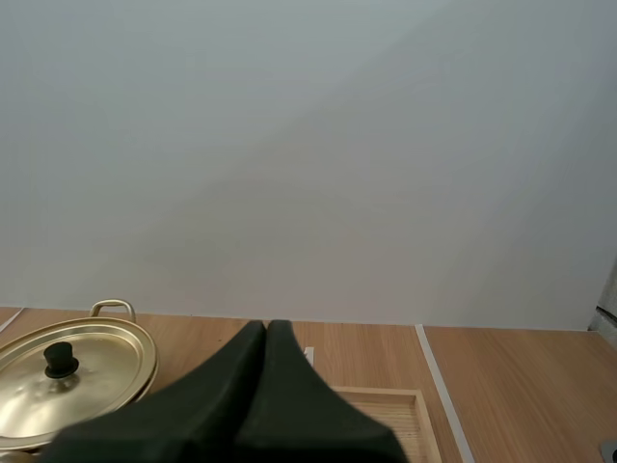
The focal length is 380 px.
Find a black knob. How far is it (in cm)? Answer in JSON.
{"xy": [63, 364], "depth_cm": 35.4}
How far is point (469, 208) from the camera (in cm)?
49.6
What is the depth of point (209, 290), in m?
0.564
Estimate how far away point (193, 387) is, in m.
0.070
